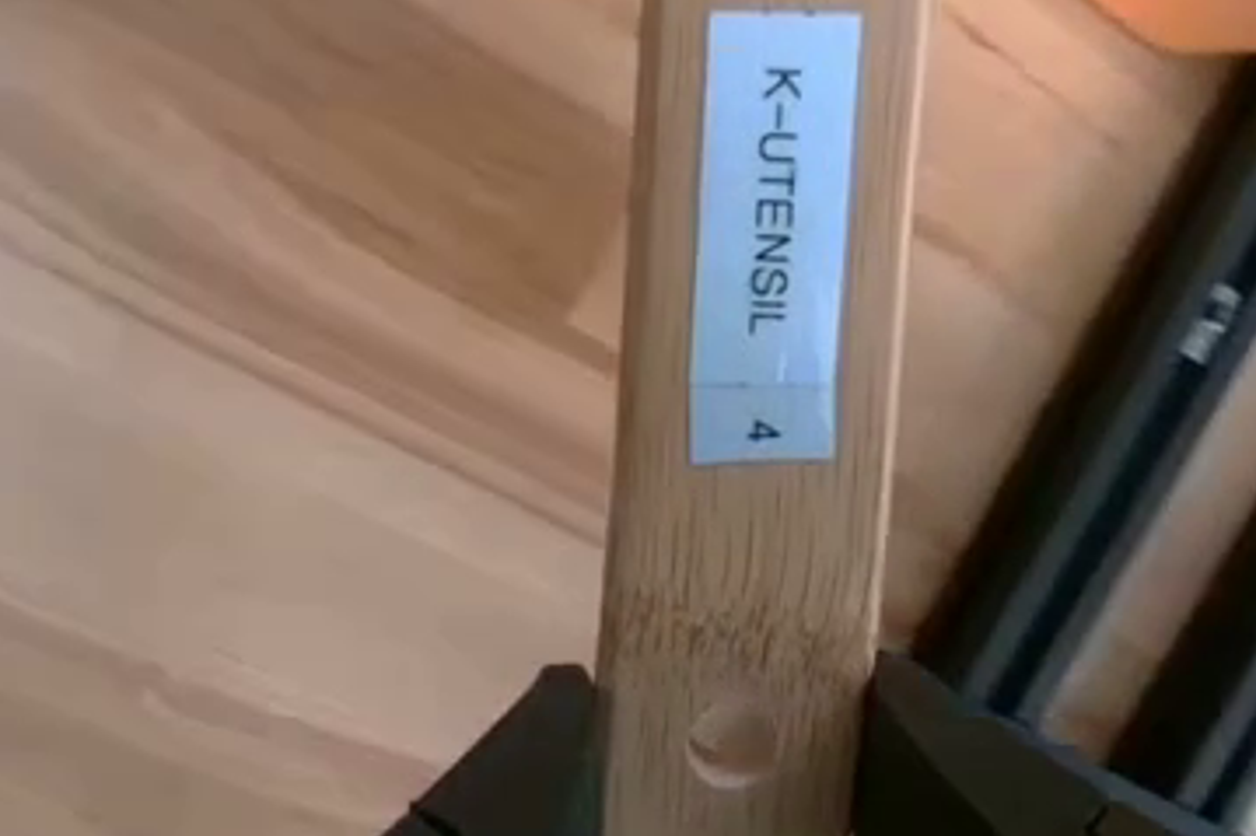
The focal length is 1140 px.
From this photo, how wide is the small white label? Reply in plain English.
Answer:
Just about 1.2cm.
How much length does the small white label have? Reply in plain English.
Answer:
I'd guess 3.5cm.
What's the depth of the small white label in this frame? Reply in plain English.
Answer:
Roughly 9.1cm from the viewpoint.
